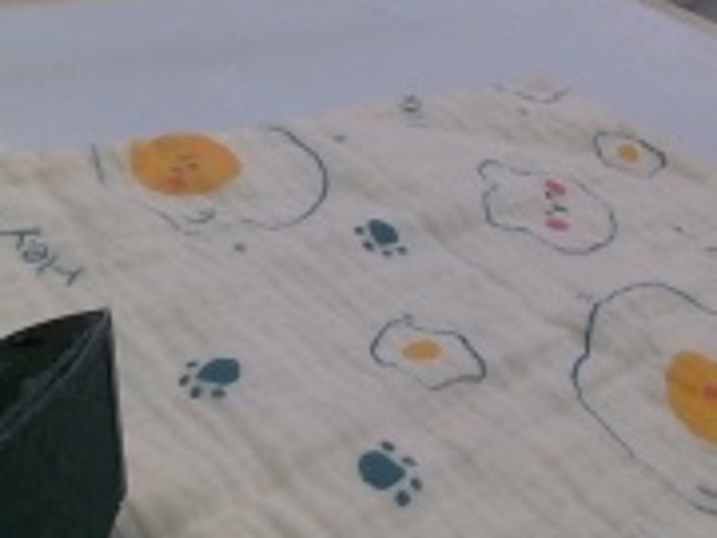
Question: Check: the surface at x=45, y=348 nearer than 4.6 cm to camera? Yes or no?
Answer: no

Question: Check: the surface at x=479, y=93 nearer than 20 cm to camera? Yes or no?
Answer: no

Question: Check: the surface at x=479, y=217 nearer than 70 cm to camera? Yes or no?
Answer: yes

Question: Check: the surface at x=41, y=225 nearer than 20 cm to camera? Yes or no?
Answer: no

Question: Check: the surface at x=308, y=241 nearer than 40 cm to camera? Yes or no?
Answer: yes

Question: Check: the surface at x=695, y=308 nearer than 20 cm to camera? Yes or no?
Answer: no

